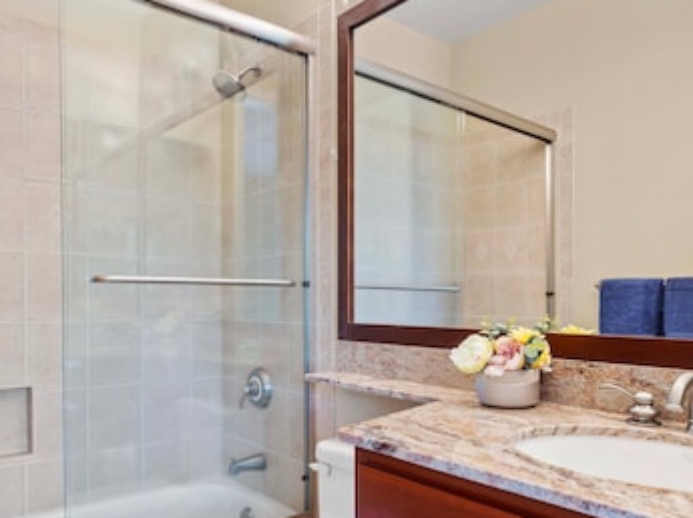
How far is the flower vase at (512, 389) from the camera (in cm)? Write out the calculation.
Edges: (474, 389), (541, 388)
Physical span ≈ 14.1 cm
Span in pixels = √((541 - 474)² + (389 - 388)²) = 67 px
Focal length ≈ 560 px
Distance from the camera = focal length × physical span / span in pixels = 560 × 14.1 / 67 = 117.9 cm
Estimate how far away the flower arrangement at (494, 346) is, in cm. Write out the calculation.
Edges: (449, 352), (550, 347)
Physical span ≈ 21.6 cm
Span in pixels = √((550 - 449)² + (352 - 347)²) = 101 px
Distance from the camera = focal length × physical span / span in pixels = 560 × 21.6 / 101 = 119.8 cm
